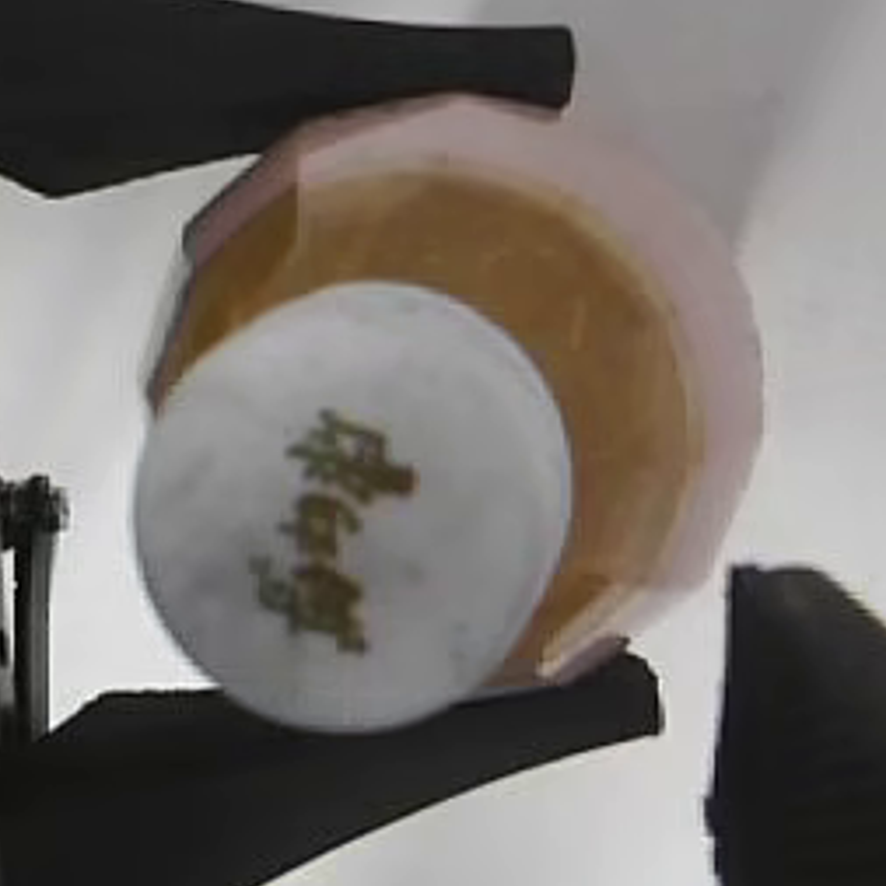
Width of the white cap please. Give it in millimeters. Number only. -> 31
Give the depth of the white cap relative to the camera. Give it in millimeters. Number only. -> 115
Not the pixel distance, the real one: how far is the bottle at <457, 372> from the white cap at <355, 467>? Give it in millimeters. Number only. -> 9
